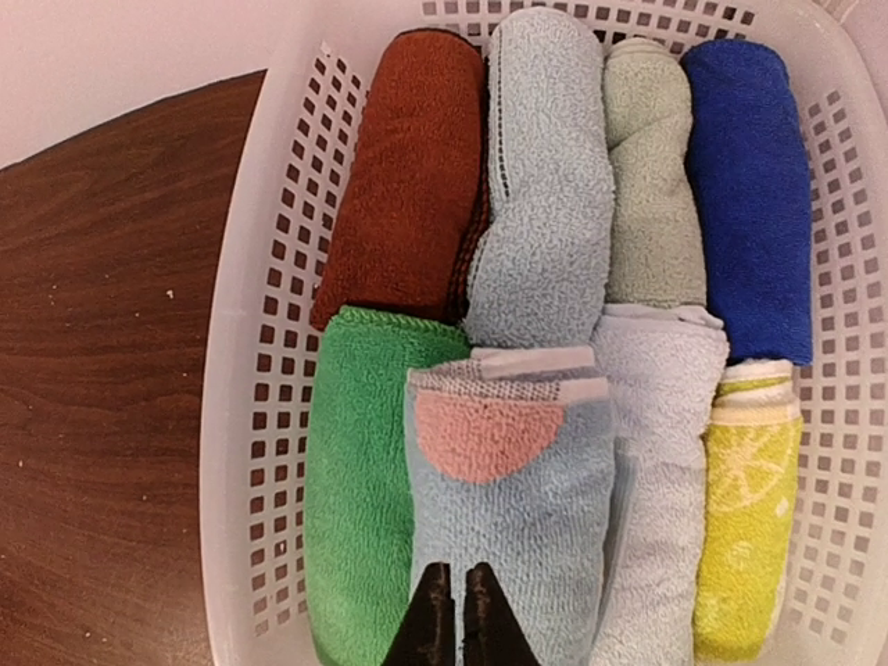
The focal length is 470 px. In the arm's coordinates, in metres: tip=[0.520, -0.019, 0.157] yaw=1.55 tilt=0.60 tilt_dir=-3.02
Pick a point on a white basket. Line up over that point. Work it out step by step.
White basket: at (300, 142)
Spot straight below the gripper: (469, 542)
Gap right in the picture: about -0.064 m
Gap up in the picture: about 0.142 m
Picture right, in the arm's axes = (cos(yaw), sin(yaw)) = (cos(1.55), sin(1.55)) = (0.021, 1.000)
Picture up, in the arm's axes = (-sin(yaw), cos(yaw)) = (-1.000, 0.021)
Move = gap right * picture right + gap up * picture up = -0.064 * (0.021, 1.000) + 0.142 * (-1.000, 0.021) = (-0.143, -0.061) m
Target = tip + move = (0.520, -0.019) + (-0.143, -0.061) = (0.377, -0.080) m
Distance to move = sqrt((-0.143)^2 + (-0.061)^2) = 0.155 m
Lined up before the move (within 0.02 m)? 0.155 >= 0.02, so no
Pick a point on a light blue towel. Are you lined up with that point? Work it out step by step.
Light blue towel: at (537, 278)
Spot straight below the gripper: (469, 542)
Gap right in the picture: about 0.024 m
Gap up in the picture: about 0.086 m
Picture right, in the arm's axes = (cos(yaw), sin(yaw)) = (cos(1.55), sin(1.55)) = (0.021, 1.000)
Picture up, in the arm's axes = (-sin(yaw), cos(yaw)) = (-1.000, 0.021)
Move = gap right * picture right + gap up * picture up = 0.024 * (0.021, 1.000) + 0.086 * (-1.000, 0.021) = (-0.085, 0.026) m
Target = tip + move = (0.520, -0.019) + (-0.085, 0.026) = (0.435, 0.007) m
Distance to move = sqrt((-0.085)^2 + 0.026^2) = 0.089 m
Lined up (within 0.02 m)? 0.089 >= 0.02, so no
